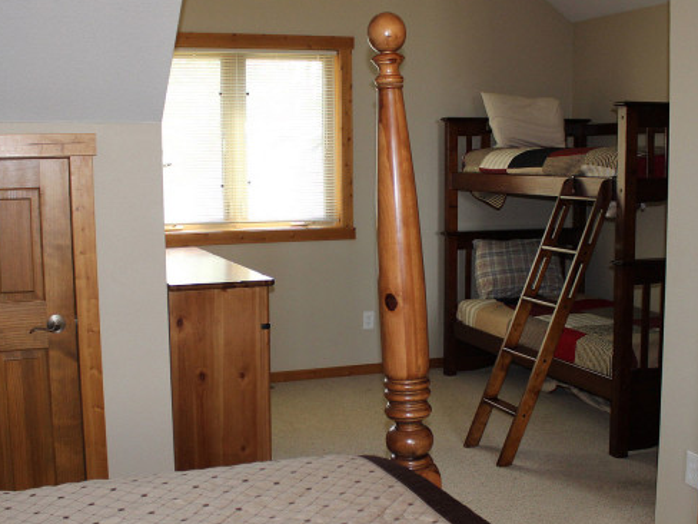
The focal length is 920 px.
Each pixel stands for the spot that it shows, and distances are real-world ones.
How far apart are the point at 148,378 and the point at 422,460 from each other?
1.28 m

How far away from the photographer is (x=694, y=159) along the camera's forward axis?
299cm

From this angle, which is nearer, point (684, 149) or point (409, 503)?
point (409, 503)

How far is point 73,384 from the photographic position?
118 inches

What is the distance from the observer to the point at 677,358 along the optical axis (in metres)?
3.11

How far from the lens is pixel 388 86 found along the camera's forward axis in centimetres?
191

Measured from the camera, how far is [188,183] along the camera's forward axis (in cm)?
547

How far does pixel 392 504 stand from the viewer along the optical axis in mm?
1702

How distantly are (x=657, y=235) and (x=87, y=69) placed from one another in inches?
142

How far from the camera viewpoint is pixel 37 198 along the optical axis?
2906mm

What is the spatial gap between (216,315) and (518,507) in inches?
56.9

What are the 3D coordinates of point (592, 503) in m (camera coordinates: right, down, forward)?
(0.99, 0.98, 3.71)

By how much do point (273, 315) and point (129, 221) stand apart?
2718 millimetres

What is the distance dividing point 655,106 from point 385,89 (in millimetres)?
2500

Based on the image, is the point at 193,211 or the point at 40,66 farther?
the point at 193,211

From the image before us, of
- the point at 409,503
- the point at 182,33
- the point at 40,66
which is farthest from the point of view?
the point at 182,33

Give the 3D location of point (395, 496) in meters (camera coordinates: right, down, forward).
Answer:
(0.09, 0.45, 1.75)

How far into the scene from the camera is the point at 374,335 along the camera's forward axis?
5.88m

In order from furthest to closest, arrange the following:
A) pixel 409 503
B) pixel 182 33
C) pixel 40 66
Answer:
pixel 182 33 > pixel 40 66 > pixel 409 503

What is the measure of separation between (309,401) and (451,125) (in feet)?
6.18

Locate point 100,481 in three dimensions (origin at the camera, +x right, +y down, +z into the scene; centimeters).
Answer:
(-51, 45, 187)

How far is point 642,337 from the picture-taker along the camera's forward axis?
4112 mm

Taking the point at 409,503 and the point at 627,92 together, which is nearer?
the point at 409,503
